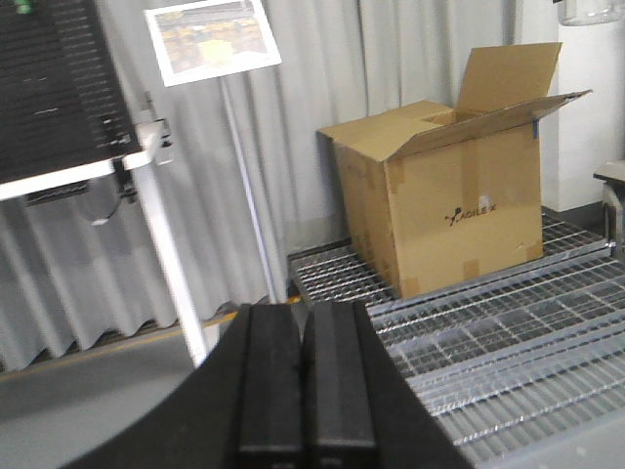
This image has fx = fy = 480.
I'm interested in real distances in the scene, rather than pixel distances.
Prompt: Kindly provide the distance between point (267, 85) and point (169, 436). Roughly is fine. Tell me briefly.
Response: Roughly 1.8 m in a straight line.

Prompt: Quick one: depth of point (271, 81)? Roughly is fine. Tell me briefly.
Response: Looks like 1.8 m.

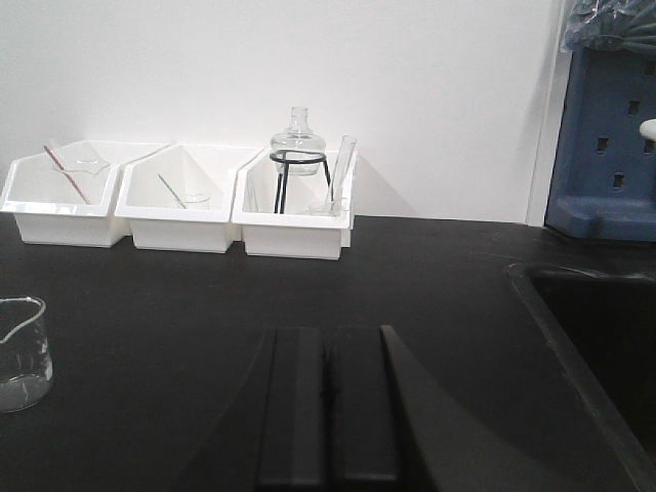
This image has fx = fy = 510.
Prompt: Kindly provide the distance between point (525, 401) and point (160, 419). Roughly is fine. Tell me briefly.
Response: Roughly 0.3 m in a straight line.

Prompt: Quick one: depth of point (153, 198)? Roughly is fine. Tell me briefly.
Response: Looks like 0.8 m.

